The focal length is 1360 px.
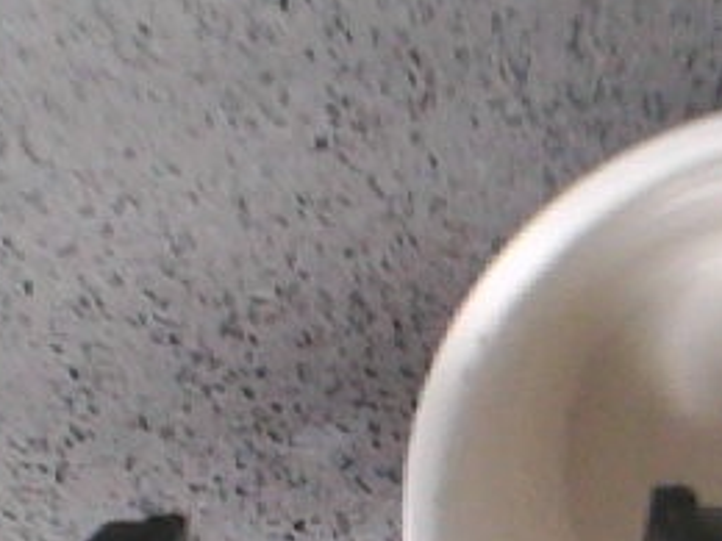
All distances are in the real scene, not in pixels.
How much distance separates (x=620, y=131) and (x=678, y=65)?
0.59 inches

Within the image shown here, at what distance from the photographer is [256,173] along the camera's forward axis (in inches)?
9.91

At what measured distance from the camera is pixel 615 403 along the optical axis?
0.229m

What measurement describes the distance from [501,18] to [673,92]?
33 mm

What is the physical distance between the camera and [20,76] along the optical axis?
264 millimetres

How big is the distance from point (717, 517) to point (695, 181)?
3.21 inches

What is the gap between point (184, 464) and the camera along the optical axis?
0.826ft

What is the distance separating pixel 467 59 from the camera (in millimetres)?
244

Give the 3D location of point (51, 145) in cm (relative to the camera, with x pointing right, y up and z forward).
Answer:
(-5.9, 2.4, 26.2)

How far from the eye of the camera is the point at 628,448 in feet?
0.751

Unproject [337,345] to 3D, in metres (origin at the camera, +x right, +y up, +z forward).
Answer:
(-0.004, -0.014, 0.246)

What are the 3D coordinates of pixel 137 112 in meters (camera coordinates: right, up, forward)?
(-0.042, 0.030, 0.258)

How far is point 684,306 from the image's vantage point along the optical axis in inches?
8.91

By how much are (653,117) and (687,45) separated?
1.4 centimetres

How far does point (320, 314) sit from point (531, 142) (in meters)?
0.049

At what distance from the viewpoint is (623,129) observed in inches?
9.31

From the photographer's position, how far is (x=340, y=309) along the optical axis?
0.808ft

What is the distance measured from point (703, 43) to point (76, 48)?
0.383 ft
